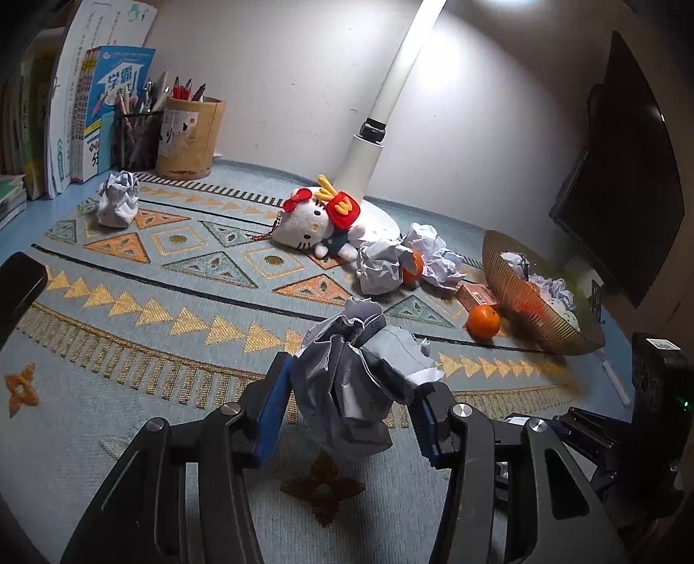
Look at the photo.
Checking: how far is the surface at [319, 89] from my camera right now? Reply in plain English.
32.9cm, roughly.
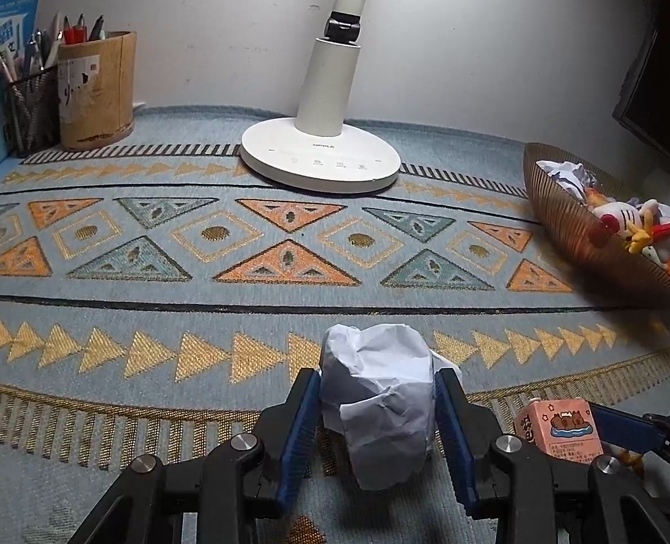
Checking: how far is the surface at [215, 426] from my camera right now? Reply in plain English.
12.7cm, roughly.
